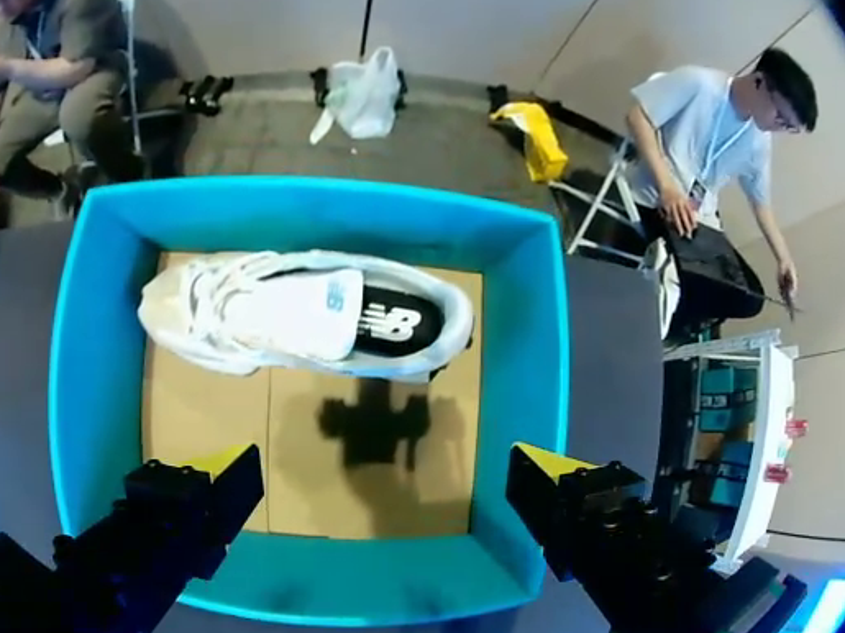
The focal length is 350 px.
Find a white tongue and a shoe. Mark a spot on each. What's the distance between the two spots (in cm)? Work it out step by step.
White tongue: pixel (302, 314), depth ~ 23.4 cm
Shoe: pixel (228, 305), depth ~ 23.6 cm
Gap in the image plane ~ 5.9 cm
Depth gap = 23.6 - 23.4 = 0.2 cm
Straight-line distance = sqrt(gap in the image plane**2 + depth gap**2) = sqrt(5.9**2 + 0.2**2) = 5.9 cm
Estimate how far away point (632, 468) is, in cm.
36.4
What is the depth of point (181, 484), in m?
0.070
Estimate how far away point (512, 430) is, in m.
0.268
